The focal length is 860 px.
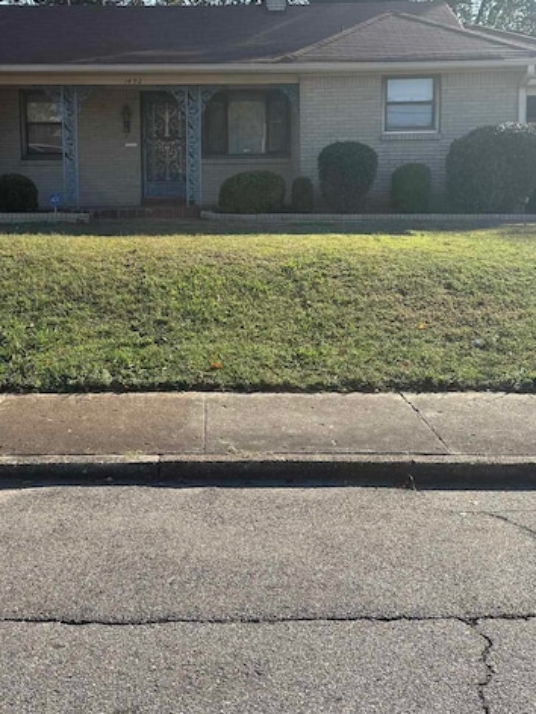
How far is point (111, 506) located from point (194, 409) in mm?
1571

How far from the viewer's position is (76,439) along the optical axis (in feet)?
18.5

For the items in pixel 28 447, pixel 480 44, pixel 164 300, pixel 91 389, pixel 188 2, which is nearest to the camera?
pixel 28 447

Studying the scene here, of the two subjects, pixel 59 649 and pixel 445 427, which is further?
pixel 445 427

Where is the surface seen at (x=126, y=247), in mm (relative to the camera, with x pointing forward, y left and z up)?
(10236, 1716, 1328)

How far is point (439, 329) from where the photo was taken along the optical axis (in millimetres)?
8058

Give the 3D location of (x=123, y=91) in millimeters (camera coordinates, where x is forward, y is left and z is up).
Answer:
(16645, 2910, 5340)

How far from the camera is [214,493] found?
16.5 feet

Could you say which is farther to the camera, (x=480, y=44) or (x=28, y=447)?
(x=480, y=44)

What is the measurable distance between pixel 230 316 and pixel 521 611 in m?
4.83

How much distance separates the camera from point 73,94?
15627 millimetres

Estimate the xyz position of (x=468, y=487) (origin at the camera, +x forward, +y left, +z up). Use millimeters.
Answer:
(5275, -1178, -756)

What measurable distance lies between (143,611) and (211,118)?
14.4 metres

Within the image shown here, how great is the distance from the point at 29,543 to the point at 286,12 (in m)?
17.3

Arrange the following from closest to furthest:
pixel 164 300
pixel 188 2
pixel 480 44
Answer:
pixel 164 300, pixel 480 44, pixel 188 2

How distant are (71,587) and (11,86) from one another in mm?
14130

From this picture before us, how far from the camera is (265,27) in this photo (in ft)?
58.5

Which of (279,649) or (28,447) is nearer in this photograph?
(279,649)

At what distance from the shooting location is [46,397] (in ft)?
21.5

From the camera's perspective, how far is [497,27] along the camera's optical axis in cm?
3105

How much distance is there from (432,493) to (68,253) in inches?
234

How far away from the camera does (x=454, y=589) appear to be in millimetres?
3972

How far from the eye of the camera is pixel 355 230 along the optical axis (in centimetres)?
1251
